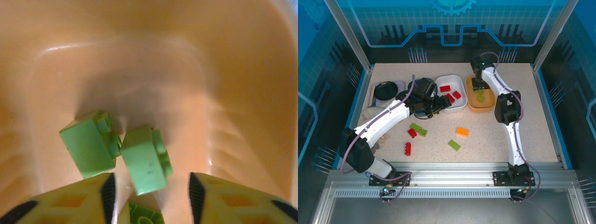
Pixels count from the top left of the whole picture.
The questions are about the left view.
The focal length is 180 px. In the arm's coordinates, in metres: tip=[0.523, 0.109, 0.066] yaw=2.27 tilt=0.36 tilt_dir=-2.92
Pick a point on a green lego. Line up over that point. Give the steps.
Green lego: at (144, 161)
Going straight down, the gripper lands at: (148, 169)
Offset right in the picture ≈ -0.003 m
Offset up in the picture ≈ 0.005 m
Picture right, in the arm's axes = (cos(yaw), sin(yaw)) = (cos(2.27), sin(2.27)) = (-0.644, 0.765)
Picture up, in the arm's axes = (-sin(yaw), cos(yaw)) = (-0.765, -0.644)
Move = offset right * picture right + offset up * picture up = -0.003 * (-0.644, 0.765) + 0.005 * (-0.765, -0.644) = (-0.002, -0.006) m
New position = tip + move = (0.523, 0.109) + (-0.002, -0.006) = (0.521, 0.103) m
Length of the move = sqrt((-0.002)^2 + (-0.006)^2) = 0.006 m
Lined up already (within 0.02 m)? 0.006 < 0.02, so yes
